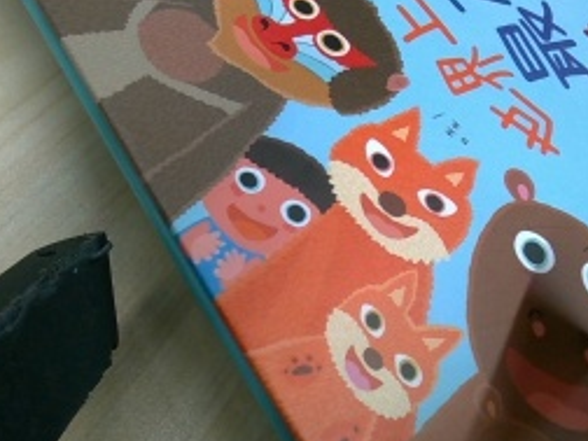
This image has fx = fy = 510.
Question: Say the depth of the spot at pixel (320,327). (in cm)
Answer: 7.7 cm.

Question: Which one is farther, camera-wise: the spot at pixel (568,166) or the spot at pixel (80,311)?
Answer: The spot at pixel (568,166).

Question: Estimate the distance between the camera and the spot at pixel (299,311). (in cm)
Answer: 7.8 cm.

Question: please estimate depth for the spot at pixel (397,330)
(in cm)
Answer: 8.0 cm.

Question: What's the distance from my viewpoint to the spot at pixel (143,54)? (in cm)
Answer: 9.0 cm.

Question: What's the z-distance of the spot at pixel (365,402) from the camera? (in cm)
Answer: 7.4 cm.

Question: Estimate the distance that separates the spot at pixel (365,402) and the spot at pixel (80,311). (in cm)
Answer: 4.3 cm.

